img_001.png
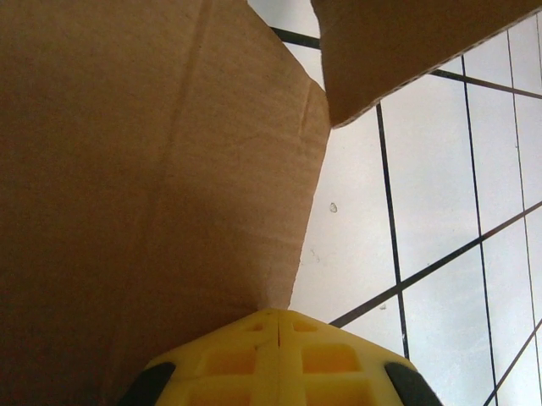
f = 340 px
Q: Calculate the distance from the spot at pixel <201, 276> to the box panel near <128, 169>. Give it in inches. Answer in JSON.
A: {"result_in": 1.2}
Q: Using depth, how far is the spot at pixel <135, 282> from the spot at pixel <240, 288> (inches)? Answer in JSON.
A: {"result_in": 1.1}
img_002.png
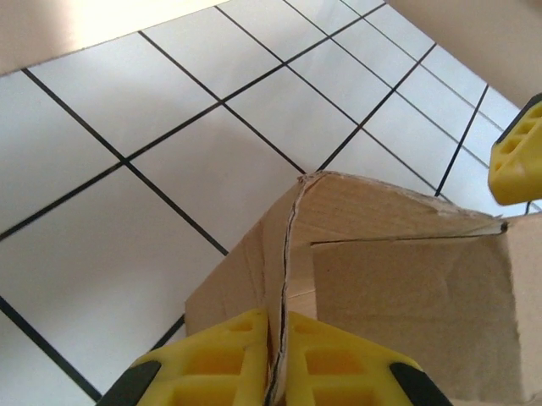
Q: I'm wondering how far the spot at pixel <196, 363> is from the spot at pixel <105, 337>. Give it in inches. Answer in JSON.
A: {"result_in": 5.0}
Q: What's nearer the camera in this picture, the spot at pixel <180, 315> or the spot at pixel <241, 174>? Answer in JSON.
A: {"result": "spot at pixel <180, 315>"}
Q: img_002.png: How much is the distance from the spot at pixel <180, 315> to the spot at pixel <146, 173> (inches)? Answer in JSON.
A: {"result_in": 3.8}
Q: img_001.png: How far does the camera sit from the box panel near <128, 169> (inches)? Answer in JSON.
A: {"result_in": 2.9}
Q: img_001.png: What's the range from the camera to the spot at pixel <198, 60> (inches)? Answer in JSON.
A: {"result_in": 3.4}
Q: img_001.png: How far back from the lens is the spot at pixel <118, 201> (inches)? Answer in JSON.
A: {"result_in": 2.9}
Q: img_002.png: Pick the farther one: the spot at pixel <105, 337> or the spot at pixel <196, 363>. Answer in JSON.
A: {"result": "spot at pixel <105, 337>"}
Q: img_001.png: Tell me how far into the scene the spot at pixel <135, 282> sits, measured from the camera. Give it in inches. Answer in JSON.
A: {"result_in": 2.9}
